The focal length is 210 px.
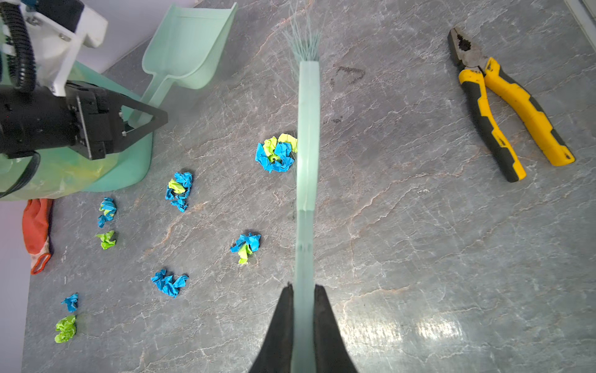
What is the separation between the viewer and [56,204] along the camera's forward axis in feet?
1.773

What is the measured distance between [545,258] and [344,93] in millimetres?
271

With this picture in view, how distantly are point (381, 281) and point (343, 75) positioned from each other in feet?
0.855

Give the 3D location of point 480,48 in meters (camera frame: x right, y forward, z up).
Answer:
(0.199, 0.231, 0.137)

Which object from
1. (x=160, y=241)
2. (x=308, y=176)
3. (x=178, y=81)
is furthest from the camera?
(x=160, y=241)

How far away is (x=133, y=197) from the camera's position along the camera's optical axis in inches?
17.01

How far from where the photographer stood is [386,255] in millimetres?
248

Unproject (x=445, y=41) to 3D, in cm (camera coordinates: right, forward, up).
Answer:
(17.9, 26.0, 16.1)

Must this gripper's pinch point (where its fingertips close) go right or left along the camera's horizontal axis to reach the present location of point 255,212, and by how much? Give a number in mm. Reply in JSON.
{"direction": "left", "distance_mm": 69}

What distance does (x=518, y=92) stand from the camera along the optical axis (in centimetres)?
21.2

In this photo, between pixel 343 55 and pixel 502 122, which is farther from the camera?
pixel 343 55

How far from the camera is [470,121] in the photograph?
23.8 cm

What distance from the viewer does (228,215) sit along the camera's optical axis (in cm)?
33.9

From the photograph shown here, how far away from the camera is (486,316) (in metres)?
0.208

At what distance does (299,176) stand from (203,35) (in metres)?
0.342

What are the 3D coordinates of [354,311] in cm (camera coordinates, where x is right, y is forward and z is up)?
(6.3, 25.1, -14.8)

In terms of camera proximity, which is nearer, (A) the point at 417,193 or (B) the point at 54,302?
(A) the point at 417,193

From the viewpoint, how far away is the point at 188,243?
14.18 inches

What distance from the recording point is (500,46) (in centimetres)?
23.8

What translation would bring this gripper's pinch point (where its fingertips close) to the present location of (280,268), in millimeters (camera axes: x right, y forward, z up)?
(-29, 199, -66)

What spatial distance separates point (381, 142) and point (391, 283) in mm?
160

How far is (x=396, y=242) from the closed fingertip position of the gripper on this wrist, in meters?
0.190

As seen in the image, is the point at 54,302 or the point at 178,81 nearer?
the point at 178,81

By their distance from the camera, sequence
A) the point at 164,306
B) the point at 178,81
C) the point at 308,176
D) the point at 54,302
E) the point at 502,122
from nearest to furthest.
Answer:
the point at 308,176 < the point at 502,122 < the point at 178,81 < the point at 164,306 < the point at 54,302

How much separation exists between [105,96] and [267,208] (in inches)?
8.59

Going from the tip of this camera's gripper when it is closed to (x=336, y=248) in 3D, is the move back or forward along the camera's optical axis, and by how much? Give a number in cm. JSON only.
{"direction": "forward", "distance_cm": 17.5}

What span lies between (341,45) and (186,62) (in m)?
0.243
